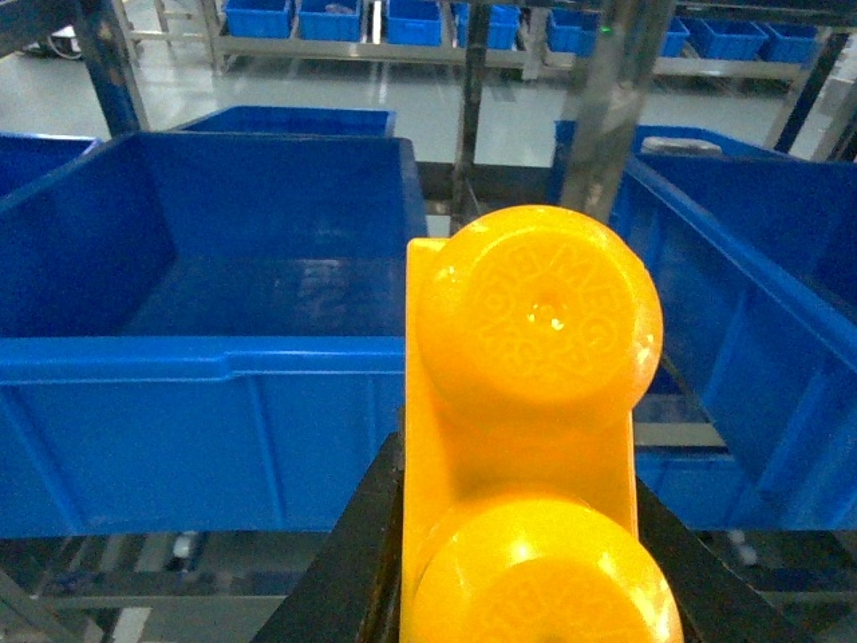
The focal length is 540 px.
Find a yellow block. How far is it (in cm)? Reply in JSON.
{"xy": [536, 350], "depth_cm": 6.0}
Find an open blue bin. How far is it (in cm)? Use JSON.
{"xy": [200, 359], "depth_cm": 27.6}
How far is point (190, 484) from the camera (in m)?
0.343
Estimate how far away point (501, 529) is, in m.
0.061
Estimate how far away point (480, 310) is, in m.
0.060
